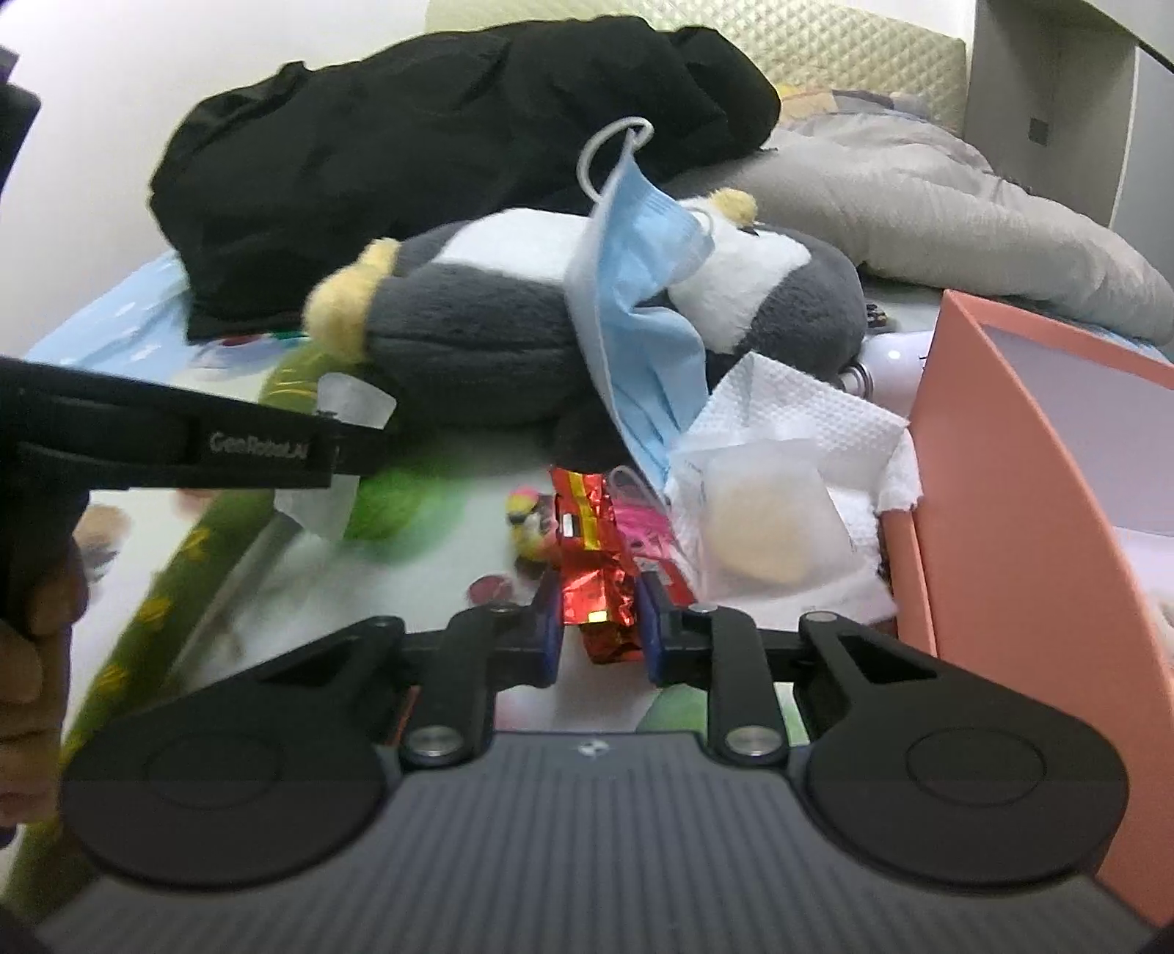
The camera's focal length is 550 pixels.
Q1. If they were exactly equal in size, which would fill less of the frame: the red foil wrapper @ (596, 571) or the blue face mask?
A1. the blue face mask

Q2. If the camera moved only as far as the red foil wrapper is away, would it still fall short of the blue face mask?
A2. yes

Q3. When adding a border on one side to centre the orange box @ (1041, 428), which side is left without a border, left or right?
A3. left

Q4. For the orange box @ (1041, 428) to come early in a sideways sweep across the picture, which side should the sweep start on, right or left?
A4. right

